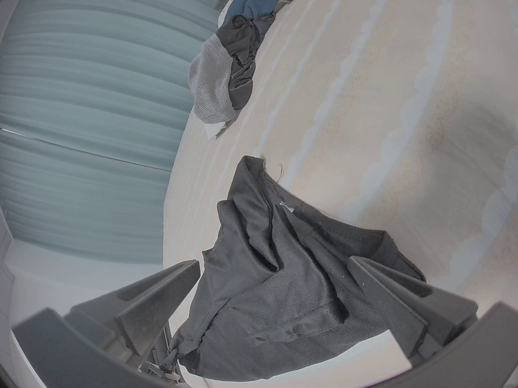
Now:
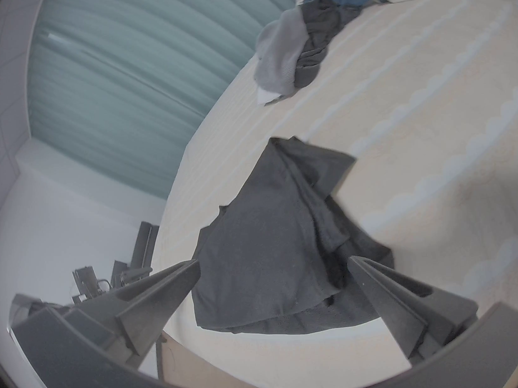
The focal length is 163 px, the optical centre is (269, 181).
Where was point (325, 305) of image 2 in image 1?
[339, 322]
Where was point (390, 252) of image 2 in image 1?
[385, 234]
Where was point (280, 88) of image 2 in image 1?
[222, 116]
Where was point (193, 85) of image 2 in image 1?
[151, 142]
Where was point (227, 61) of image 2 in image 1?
[174, 109]
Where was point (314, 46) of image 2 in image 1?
[241, 65]
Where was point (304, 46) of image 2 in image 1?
[231, 68]
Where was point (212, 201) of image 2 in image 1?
[199, 250]
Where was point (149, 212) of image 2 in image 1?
hidden
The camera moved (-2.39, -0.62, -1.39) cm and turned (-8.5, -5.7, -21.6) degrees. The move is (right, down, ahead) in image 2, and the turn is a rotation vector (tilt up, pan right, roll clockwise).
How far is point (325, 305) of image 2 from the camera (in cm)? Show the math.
In image 1: (339, 322)
Lens distortion: too large to triangulate
Depth by eye: about 11.0 cm
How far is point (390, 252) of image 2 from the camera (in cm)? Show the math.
In image 1: (385, 234)
Lens distortion: too large to triangulate
Depth by eye: about 9.9 cm
